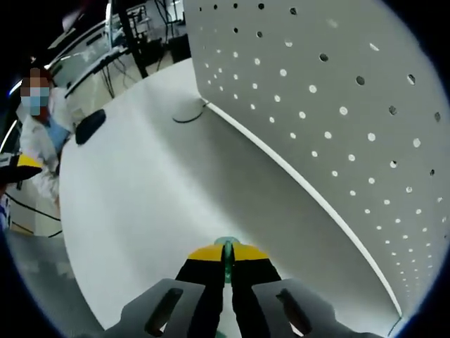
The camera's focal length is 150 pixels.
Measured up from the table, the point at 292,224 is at 0.000 meters.
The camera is 0.148 meters above the table.
